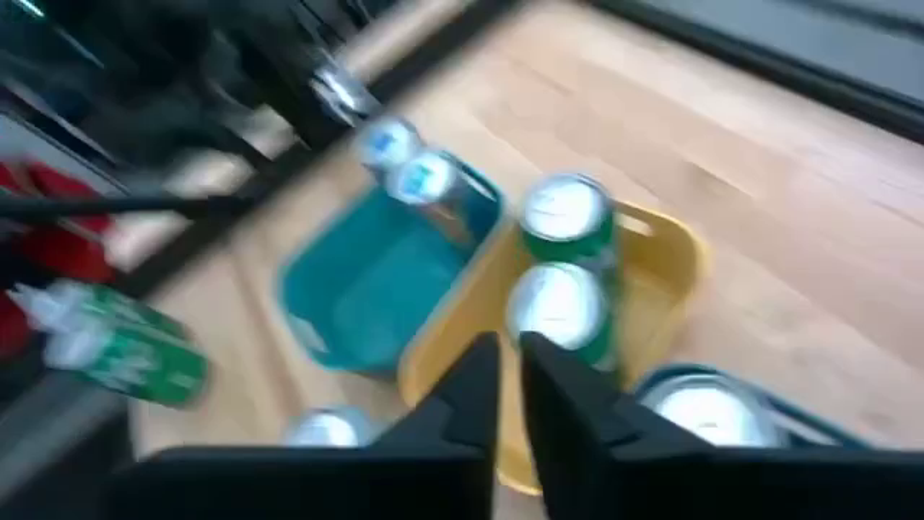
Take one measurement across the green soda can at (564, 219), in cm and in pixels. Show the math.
Actual size ≈ 6.4 cm
Opposite edges: (525, 204), (617, 240)
Apparent size = √((617 − 525)² + (240 − 204)²) = 99 px
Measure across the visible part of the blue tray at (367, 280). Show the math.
Actual size ≈ 12.3 cm
Opposite edges: (333, 221), (439, 297)
Apparent size = √((439 − 333)² + (297 − 221)²) = 130 px
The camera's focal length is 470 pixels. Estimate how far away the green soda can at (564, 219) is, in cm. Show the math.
Distance = focal length × actual size ÷ apparent size = 470 × 6.4 ÷ 99 = 30.4 cm
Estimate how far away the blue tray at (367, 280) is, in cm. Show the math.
Distance = focal length × actual size ÷ apparent size = 470 × 12.3 ÷ 130 = 44.5 cm
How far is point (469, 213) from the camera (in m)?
0.36
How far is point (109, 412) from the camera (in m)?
1.57
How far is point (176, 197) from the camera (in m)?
0.55
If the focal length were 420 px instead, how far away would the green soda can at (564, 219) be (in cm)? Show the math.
Distance = focal length × actual size ÷ apparent size = 420 × 6.4 ÷ 99 = 27.2 cm
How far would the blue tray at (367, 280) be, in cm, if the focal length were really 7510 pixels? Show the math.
Distance = focal length × actual size ÷ apparent size = 7510 × 12.3 ÷ 130 = 710.6 cm
